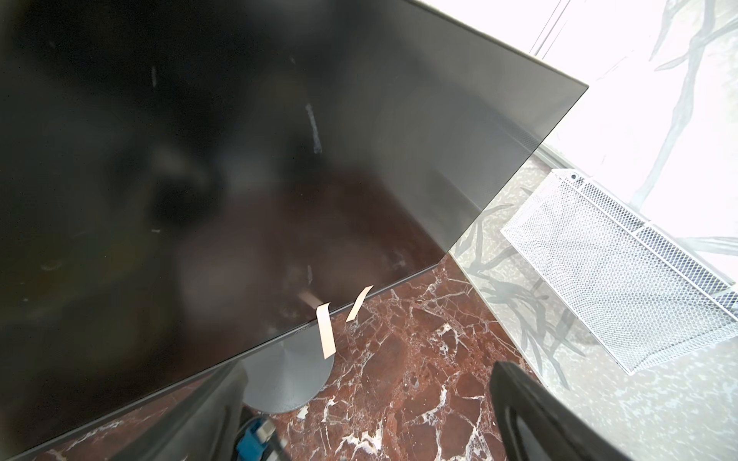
Input: wrist camera vertical offset from the gripper's centerline to the grey disc stand at 287,383
Give it in meters. Roughly is fine.
Output: 0.35 m down
Input: left or right of the jaws: the grey disc stand at 287,383
Output: Left
Input: How far should I advance the hand so its fingertips are level with the grey disc stand at 287,383? Give it in meters. Roughly is fine.
Output: Roughly 0.23 m
